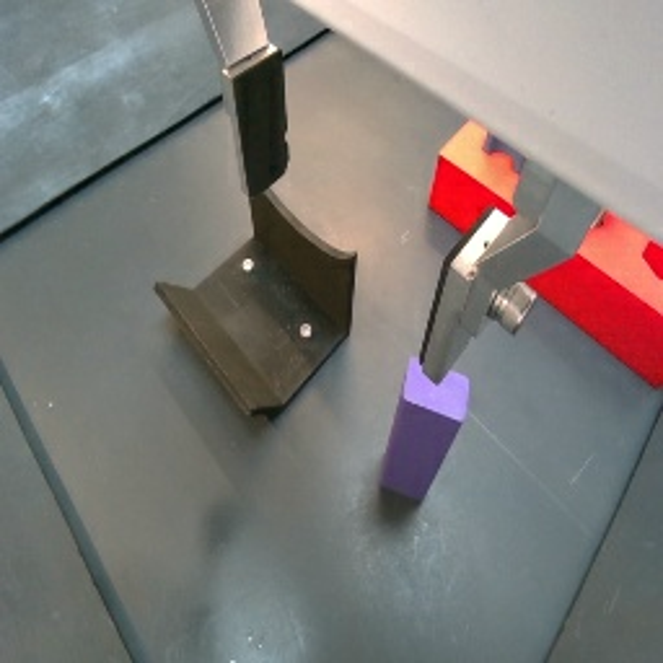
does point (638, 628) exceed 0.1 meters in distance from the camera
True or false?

true

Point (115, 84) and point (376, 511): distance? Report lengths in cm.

43.3 centimeters

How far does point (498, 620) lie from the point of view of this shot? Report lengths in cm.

25.3 centimeters

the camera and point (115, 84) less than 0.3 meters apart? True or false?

false

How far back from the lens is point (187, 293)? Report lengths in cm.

33.9 centimeters

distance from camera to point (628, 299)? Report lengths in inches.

12.1 inches

